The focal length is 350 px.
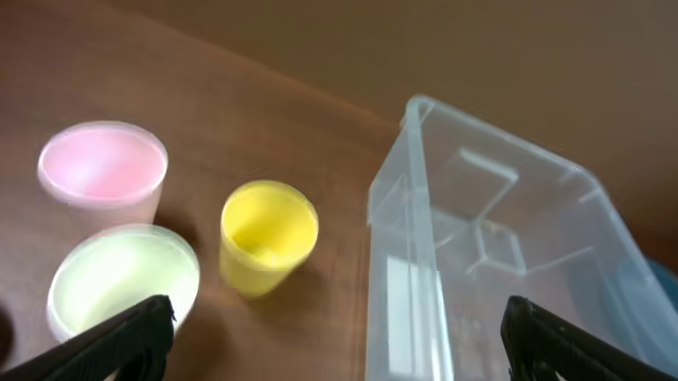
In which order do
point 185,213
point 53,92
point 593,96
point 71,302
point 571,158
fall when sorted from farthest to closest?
point 571,158
point 593,96
point 53,92
point 185,213
point 71,302

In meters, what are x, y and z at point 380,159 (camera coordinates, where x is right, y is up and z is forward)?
(0.062, 0.048, 0.514)

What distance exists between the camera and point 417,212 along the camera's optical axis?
0.886 feet

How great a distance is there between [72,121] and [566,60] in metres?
0.631

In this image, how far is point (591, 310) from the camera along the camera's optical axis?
0.374m

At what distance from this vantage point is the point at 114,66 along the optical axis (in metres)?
0.424

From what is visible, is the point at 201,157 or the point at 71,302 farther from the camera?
the point at 201,157

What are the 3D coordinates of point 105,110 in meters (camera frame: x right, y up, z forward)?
(-0.259, 0.089, 0.376)

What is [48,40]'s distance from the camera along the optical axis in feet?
1.337

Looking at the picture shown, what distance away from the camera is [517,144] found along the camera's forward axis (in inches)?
16.29

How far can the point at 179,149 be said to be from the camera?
0.383 metres

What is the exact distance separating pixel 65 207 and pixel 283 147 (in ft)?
0.774

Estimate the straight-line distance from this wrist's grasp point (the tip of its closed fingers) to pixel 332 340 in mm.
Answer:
242

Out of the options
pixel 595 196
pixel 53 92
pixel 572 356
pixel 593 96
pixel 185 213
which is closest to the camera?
pixel 572 356

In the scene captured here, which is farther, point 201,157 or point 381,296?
point 201,157

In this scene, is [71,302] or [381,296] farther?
[381,296]

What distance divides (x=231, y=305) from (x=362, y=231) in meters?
0.173

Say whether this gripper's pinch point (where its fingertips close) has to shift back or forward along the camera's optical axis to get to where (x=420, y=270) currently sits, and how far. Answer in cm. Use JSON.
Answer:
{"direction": "forward", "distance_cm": 13.9}

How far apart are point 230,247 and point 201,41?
0.406m

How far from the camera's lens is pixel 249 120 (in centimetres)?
45.6

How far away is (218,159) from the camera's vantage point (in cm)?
39.5

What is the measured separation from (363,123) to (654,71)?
1.391 ft

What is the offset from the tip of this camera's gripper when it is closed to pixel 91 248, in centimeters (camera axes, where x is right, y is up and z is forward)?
(-15.0, -0.1, 11.3)

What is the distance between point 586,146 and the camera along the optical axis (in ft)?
1.945

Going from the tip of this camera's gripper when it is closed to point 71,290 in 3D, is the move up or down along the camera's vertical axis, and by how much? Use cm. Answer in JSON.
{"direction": "down", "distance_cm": 2.5}

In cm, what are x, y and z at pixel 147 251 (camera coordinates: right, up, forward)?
(-13.3, -4.2, 23.7)

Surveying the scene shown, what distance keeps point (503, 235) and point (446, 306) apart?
0.593 ft
